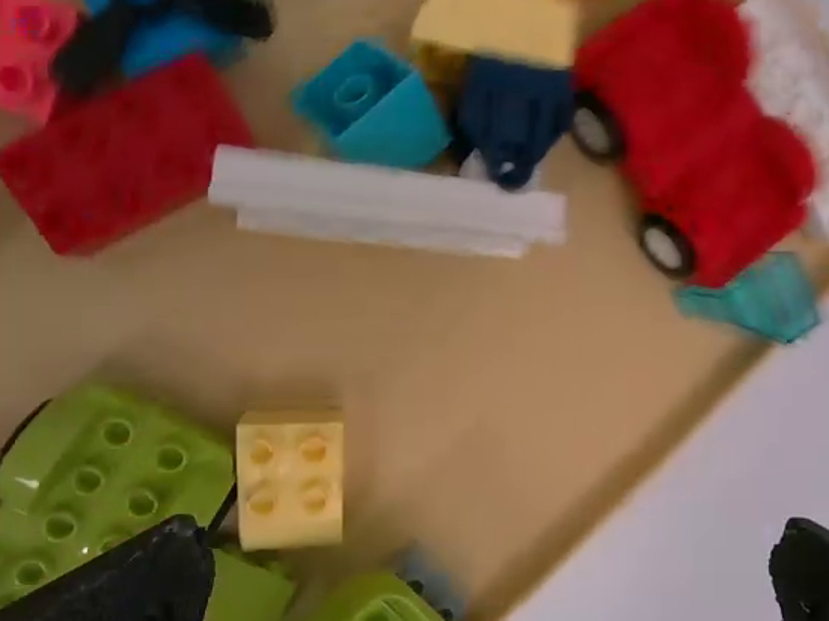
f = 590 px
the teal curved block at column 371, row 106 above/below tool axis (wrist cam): Up by 0.057m
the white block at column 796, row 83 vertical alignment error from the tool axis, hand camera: Up by 0.062m
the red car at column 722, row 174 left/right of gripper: Right
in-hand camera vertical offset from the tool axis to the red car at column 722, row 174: Up by 0.034m
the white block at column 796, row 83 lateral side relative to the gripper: Right
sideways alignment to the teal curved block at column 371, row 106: Left by 0.035m
